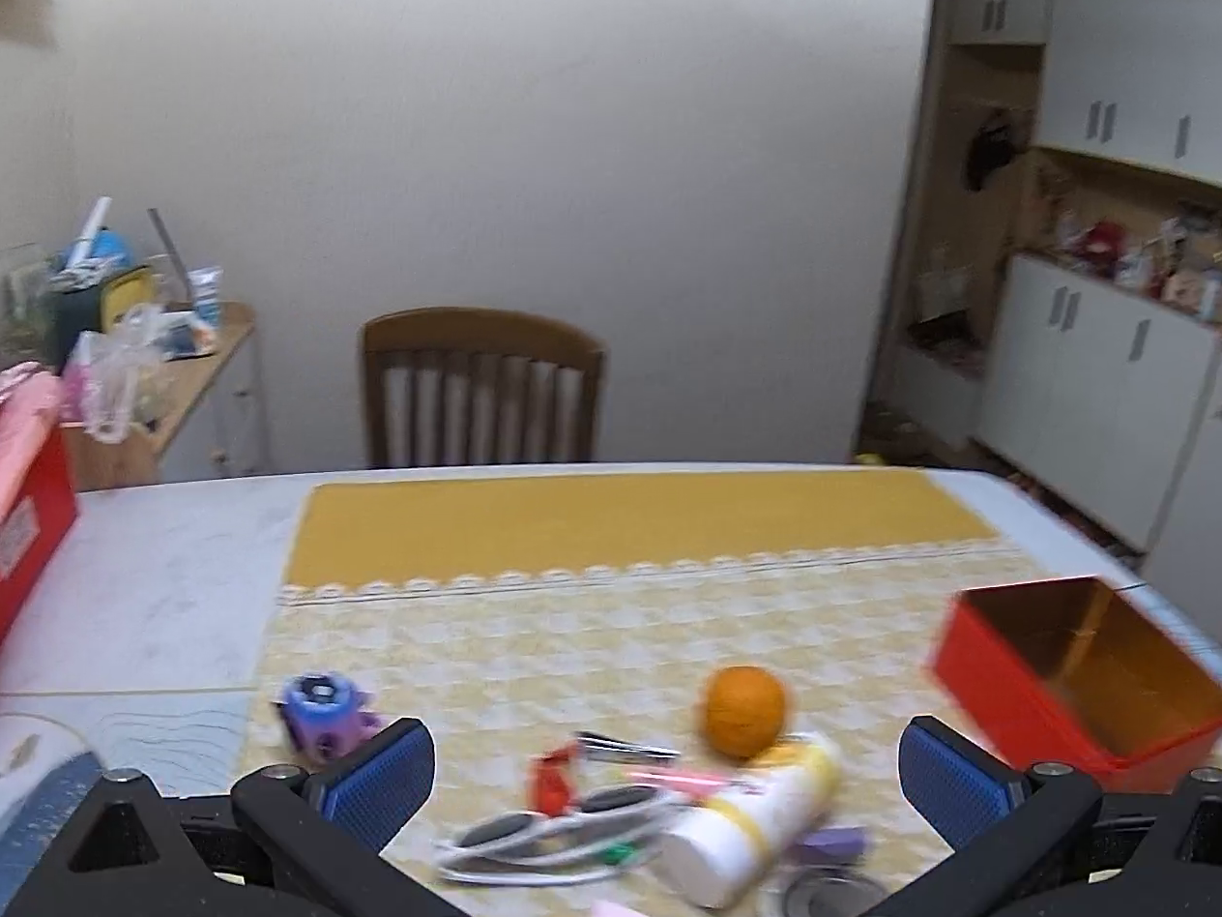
Question: How wide is the orange fruit at [747, 699], so I know how far to open the claw in inches?
Answer: My estimate is 1.9 inches.

Question: Find the distance between the white bottle at [736, 835] and the camera. Answer in inches.
Answer: 12.5 inches or so.

Question: What depth does the camera see the red box at [1059, 668] at in inches?
Answer: Estimated at 21.2 inches.

